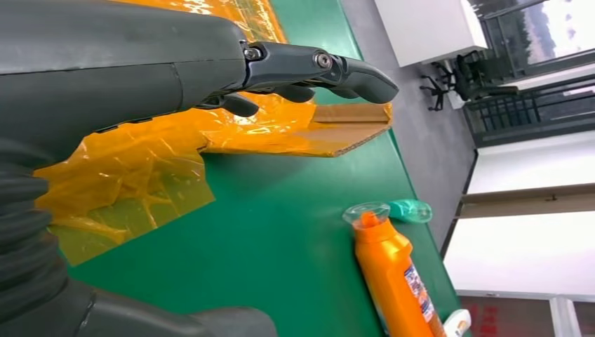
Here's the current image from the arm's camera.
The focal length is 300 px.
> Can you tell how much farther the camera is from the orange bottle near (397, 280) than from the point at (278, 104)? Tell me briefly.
Roughly 115 millimeters farther from the camera.
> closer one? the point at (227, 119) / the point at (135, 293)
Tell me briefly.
It looks like the point at (135, 293) is nearer.
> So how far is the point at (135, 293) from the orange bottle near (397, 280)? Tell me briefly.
It's about 372 millimeters.
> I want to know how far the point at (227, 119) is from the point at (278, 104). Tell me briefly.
~71 millimeters
